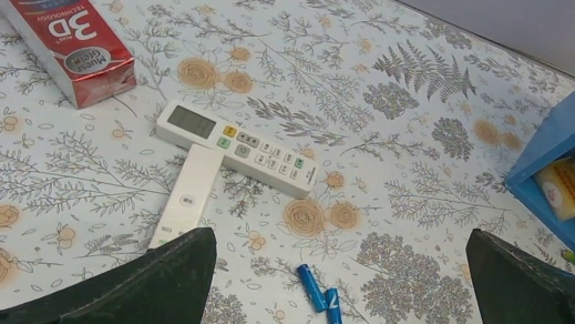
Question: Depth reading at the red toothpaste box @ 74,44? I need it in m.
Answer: 0.357 m

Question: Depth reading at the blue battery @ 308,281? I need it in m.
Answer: 0.373 m

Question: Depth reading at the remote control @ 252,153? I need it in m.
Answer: 0.395 m

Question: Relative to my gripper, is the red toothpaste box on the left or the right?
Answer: Left

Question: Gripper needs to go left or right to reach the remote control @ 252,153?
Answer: Left

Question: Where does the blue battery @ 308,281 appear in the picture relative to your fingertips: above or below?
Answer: Below

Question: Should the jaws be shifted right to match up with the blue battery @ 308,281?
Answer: No

